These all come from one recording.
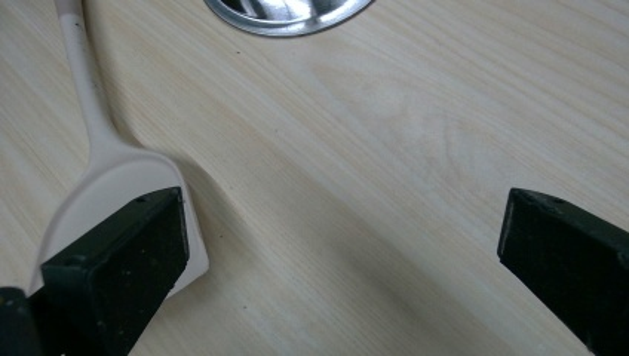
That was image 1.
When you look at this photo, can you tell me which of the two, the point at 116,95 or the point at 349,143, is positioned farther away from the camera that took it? The point at 116,95
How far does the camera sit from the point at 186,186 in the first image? 0.186 metres
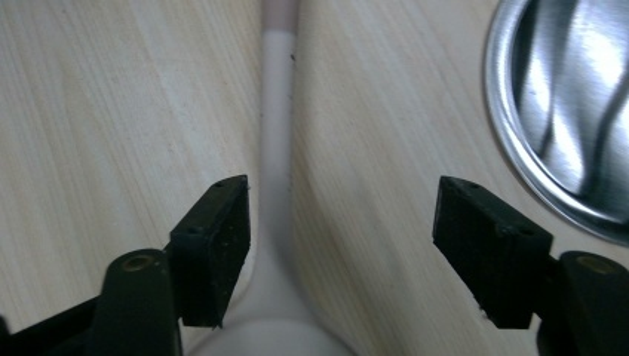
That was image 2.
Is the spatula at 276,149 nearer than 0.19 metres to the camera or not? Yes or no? Yes
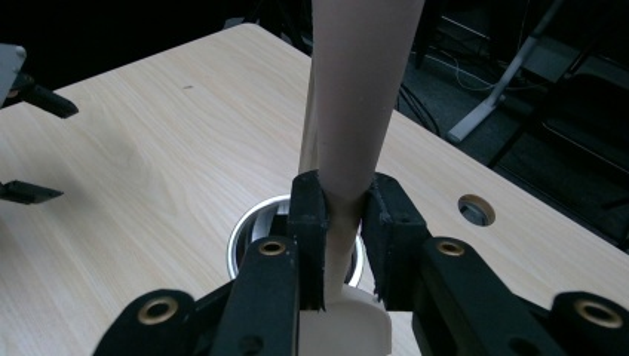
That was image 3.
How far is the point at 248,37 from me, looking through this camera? 0.686 metres
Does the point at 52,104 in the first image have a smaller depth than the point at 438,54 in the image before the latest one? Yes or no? No
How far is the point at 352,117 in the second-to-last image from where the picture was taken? 0.141 metres
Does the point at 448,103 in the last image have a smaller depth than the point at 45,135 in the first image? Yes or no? No
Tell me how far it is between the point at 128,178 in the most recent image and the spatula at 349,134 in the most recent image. 0.413 metres
